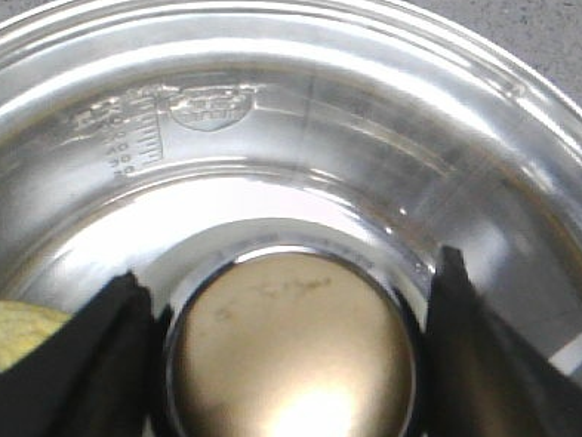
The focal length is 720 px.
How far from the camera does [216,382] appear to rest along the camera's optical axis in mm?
110

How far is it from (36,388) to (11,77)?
5.36 inches

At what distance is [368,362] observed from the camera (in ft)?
0.37

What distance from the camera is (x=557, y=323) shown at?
0.718 feet

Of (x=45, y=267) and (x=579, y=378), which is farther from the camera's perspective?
(x=45, y=267)

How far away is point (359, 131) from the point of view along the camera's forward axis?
236 mm

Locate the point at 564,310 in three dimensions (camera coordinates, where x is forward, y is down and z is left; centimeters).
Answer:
(21.6, 2.7, -8.1)

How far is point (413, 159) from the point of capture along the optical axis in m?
0.23

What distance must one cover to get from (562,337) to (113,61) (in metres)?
0.15

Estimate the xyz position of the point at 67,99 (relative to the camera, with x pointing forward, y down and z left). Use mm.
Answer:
(209, -34, 64)

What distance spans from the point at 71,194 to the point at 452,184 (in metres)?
0.12

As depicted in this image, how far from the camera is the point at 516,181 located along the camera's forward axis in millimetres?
214

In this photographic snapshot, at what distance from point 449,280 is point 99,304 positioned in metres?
0.05

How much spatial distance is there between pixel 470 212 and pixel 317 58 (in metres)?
0.07

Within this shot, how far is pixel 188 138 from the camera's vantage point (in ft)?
0.80

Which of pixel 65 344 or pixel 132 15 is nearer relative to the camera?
pixel 65 344

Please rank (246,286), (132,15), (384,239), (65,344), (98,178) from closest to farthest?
(65,344), (246,286), (132,15), (98,178), (384,239)

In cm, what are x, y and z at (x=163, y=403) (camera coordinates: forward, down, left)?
(11.1, 2.8, 1.9)

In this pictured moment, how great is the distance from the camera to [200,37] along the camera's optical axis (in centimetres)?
21.1

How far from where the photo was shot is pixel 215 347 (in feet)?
0.37

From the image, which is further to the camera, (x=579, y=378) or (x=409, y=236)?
(x=409, y=236)

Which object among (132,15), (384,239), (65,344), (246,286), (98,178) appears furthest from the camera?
(384,239)

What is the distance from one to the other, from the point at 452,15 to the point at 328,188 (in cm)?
17.8
